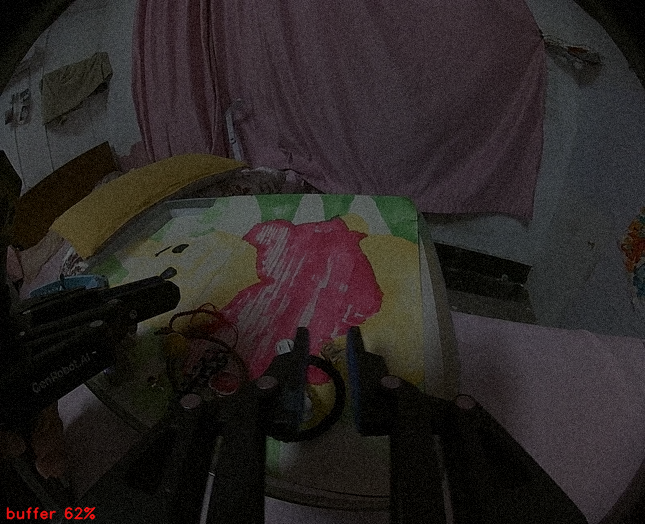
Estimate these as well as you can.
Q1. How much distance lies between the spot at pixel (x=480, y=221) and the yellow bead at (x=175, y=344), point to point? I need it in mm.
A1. 1319

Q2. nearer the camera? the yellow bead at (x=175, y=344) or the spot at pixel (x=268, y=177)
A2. yellow bead at (x=175, y=344)

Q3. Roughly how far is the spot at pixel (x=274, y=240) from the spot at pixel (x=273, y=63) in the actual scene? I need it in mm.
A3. 1149

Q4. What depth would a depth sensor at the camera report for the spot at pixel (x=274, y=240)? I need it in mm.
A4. 251

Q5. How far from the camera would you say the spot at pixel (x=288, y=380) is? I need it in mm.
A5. 81

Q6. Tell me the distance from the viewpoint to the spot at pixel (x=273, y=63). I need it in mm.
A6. 848

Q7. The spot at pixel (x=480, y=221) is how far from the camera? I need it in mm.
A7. 1060

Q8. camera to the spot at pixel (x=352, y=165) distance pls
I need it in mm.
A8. 1116

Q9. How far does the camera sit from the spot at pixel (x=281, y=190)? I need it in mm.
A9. 1015

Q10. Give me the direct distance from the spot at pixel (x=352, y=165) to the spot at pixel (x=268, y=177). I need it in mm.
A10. 434

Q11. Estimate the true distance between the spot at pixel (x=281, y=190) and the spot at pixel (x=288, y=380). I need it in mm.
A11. 1027

